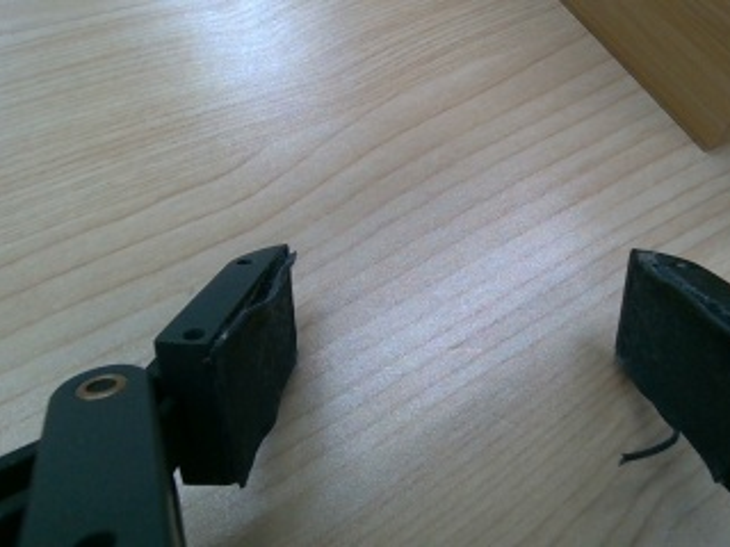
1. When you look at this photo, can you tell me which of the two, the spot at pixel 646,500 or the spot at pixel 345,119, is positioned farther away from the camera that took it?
The spot at pixel 345,119
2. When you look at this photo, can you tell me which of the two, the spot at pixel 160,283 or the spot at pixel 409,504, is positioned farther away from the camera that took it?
The spot at pixel 160,283
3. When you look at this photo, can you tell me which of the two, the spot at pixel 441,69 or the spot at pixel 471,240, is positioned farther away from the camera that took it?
The spot at pixel 441,69
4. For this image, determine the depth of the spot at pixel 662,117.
5.2 in
